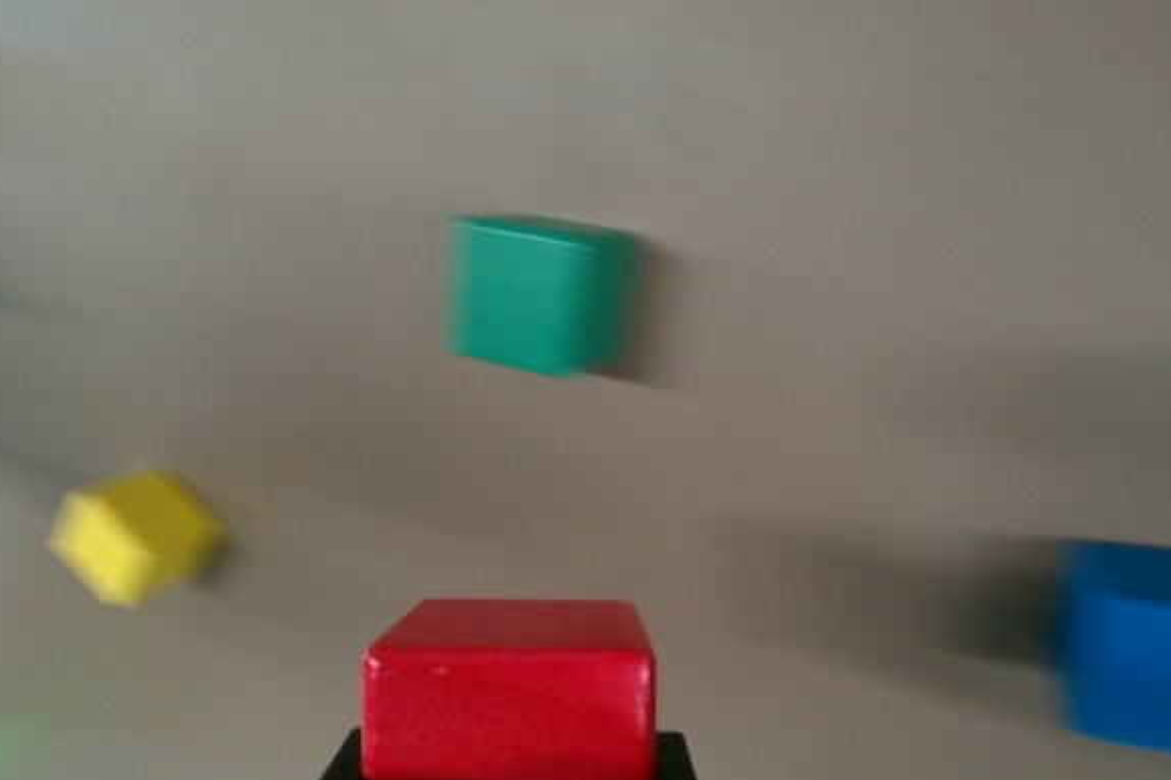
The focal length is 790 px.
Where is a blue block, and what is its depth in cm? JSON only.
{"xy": [1139, 633], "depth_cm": 22.8}
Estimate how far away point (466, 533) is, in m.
0.38
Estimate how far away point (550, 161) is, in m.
0.30
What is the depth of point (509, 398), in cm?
34.3
